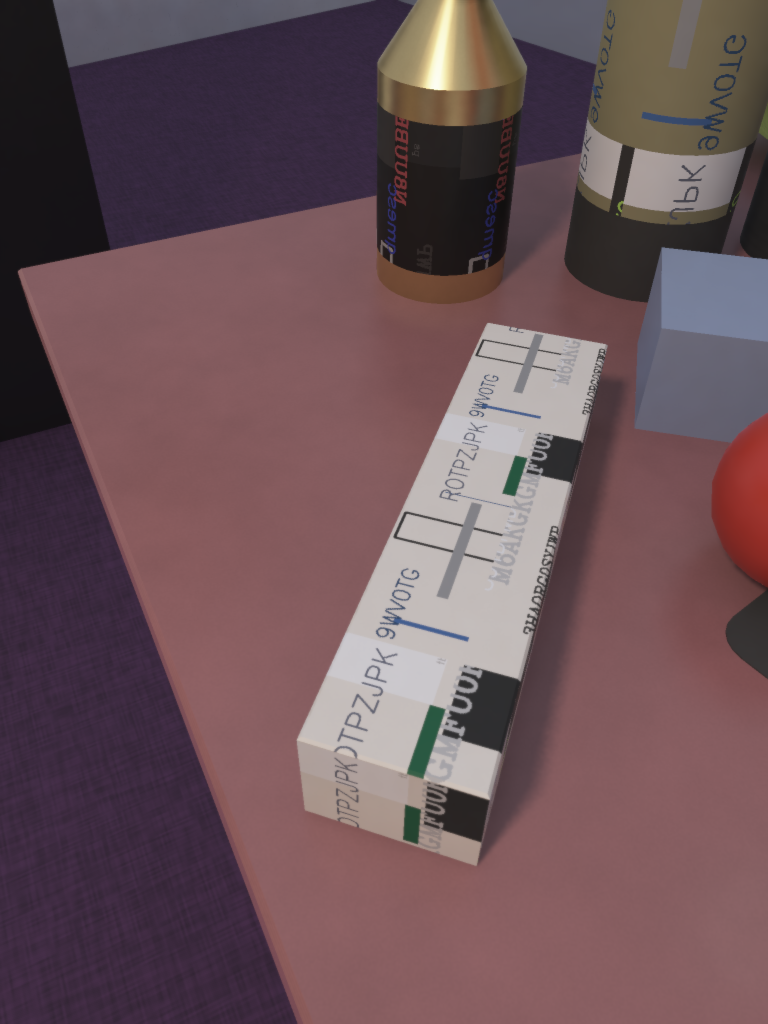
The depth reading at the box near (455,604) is 0.232 metres.
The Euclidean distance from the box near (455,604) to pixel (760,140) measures 0.485 metres.
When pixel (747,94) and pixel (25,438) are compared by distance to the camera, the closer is pixel (747,94).
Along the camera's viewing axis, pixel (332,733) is 0.204 metres out.
